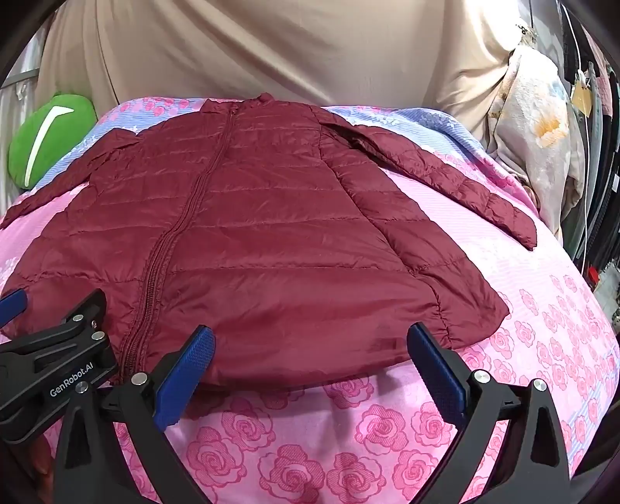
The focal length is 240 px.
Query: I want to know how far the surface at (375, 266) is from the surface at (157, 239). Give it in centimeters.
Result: roughly 19.5 centimeters
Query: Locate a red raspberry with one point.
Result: can't see any red raspberry
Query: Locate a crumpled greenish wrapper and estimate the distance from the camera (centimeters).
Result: crumpled greenish wrapper not found
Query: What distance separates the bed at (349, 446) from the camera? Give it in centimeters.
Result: roughly 9.6 centimeters
